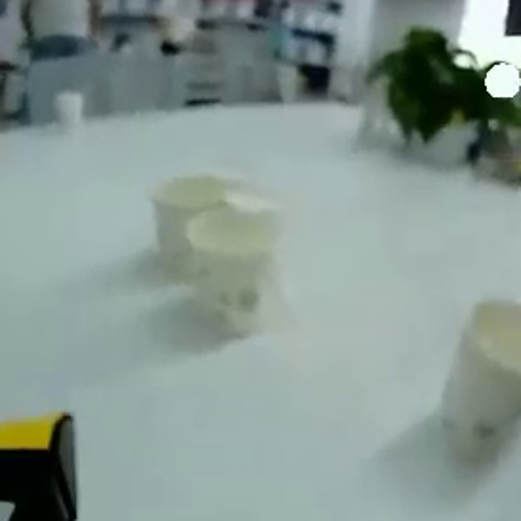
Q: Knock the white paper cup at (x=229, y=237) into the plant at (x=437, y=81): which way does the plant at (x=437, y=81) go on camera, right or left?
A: right
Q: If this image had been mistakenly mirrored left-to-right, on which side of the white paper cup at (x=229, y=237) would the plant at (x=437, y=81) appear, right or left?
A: left
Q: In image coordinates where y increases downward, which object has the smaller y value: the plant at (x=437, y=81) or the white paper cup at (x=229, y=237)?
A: the plant
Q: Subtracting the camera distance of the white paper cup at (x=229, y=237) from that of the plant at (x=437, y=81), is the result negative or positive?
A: positive
